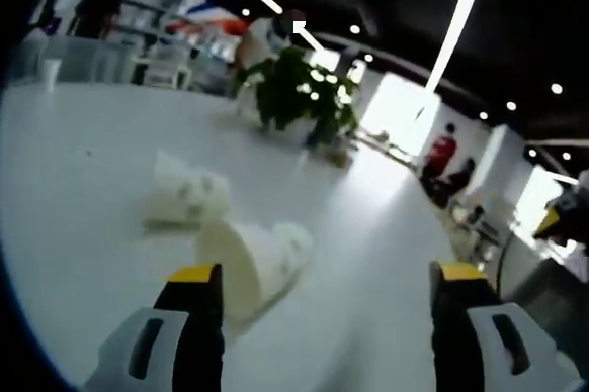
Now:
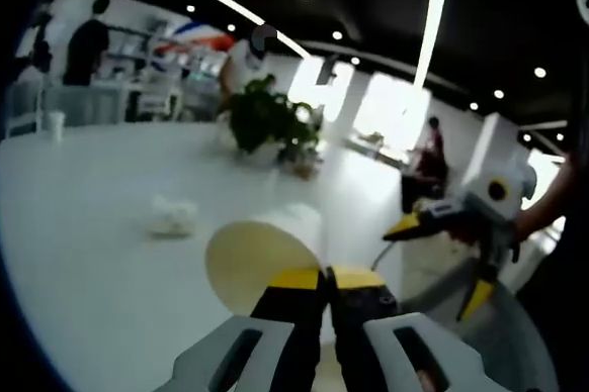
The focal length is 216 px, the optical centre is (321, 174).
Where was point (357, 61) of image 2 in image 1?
[371, 58]
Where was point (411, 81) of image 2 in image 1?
[423, 84]
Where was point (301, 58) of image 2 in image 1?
[313, 50]
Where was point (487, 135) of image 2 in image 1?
[494, 147]
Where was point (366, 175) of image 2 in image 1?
[390, 171]
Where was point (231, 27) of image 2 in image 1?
[245, 12]
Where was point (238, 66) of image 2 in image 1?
[257, 43]
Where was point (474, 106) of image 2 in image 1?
[483, 116]
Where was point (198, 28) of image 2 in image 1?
[212, 10]
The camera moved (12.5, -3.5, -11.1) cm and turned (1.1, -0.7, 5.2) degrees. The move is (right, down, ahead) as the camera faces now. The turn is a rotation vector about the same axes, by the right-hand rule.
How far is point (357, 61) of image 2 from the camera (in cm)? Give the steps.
Same point in image 1: (371, 58)
Lens distortion: too large to triangulate
Depth ≈ 505.9 cm
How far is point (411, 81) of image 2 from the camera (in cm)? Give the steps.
Same point in image 1: (423, 84)
Lens distortion: too large to triangulate
Depth ≈ 482.2 cm
